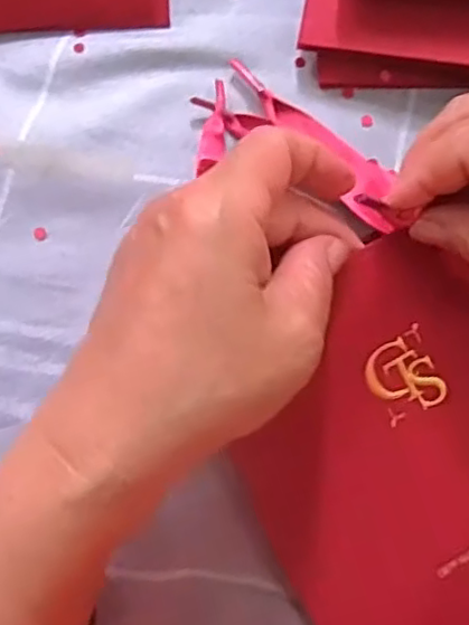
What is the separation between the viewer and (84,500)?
0.194 m

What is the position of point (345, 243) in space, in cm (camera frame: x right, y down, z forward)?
(4.0, -2.6, 25.2)

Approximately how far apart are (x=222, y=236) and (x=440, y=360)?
0.117 m

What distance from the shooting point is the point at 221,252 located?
199 millimetres

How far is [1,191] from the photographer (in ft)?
0.964

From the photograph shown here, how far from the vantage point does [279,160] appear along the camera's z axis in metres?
0.220

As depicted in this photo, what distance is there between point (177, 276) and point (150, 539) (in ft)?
0.393

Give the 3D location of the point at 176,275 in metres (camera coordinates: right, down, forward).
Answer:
(-0.017, -0.011, 0.197)

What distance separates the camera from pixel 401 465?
276 millimetres

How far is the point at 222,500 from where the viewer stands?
28.0cm

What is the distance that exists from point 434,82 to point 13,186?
0.195 meters

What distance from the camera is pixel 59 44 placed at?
12.03 inches

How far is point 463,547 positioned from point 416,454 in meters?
0.036

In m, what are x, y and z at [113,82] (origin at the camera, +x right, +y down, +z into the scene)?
(-0.056, -0.106, 0.302)

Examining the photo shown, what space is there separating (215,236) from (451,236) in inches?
3.49

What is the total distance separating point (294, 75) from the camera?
31.0cm

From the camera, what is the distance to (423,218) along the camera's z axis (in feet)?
0.795

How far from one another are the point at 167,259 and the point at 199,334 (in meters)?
0.024
